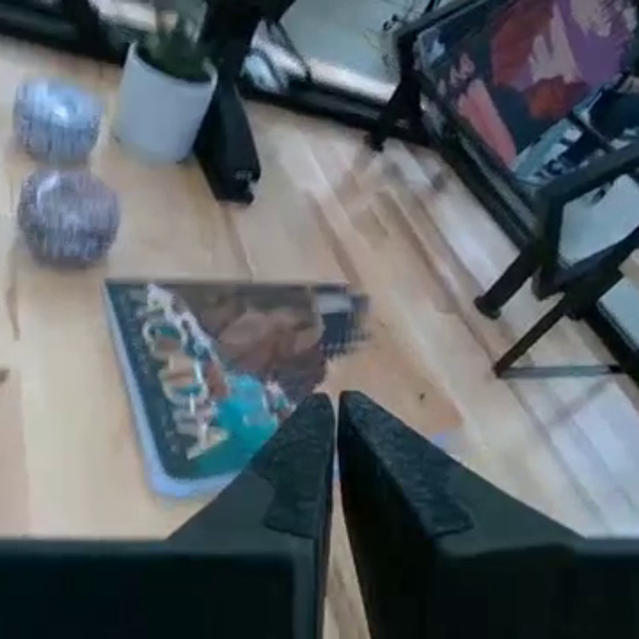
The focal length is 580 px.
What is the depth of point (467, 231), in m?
0.67
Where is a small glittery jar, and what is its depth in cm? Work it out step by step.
Location: (70, 205)
Edge pixels: (18, 215), (117, 221)
Span in the image = √((117 - 18)² + (221 - 215)²) = 99 px
Real span ≈ 5.9 cm
Distance from the camera = focal length × real span / span in the image = 580 × 5.9 / 99 = 34.6 cm
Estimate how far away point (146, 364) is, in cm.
33.7
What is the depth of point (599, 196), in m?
0.51
